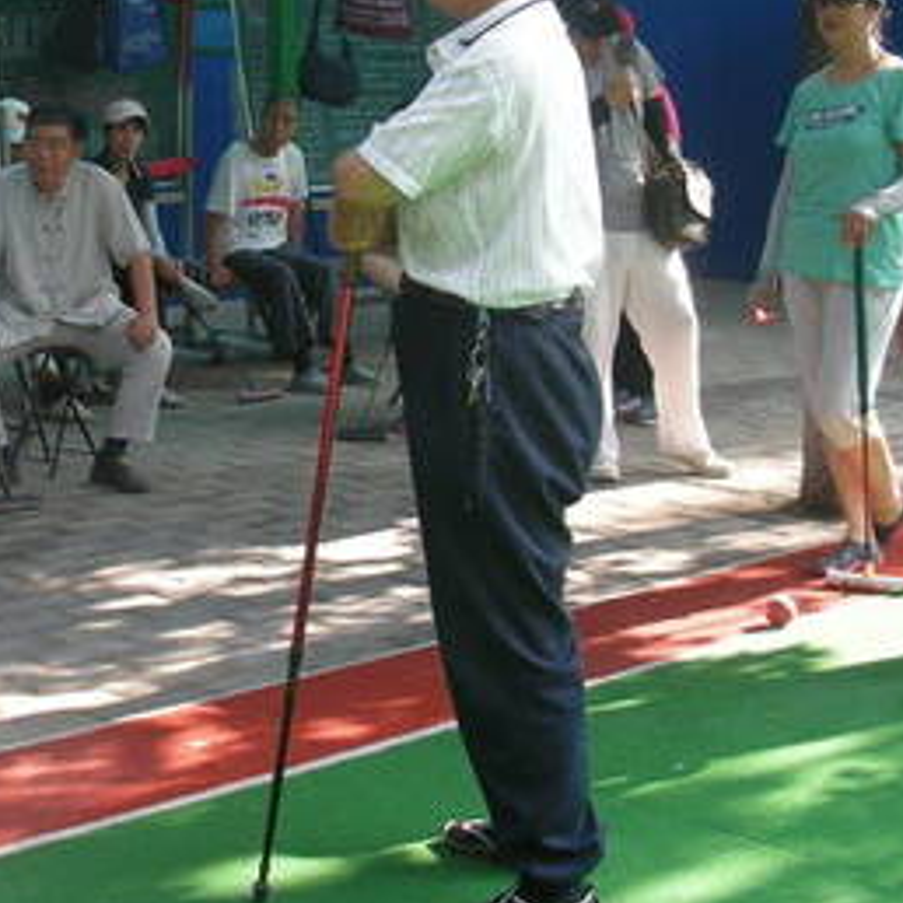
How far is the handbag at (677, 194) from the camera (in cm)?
685.0
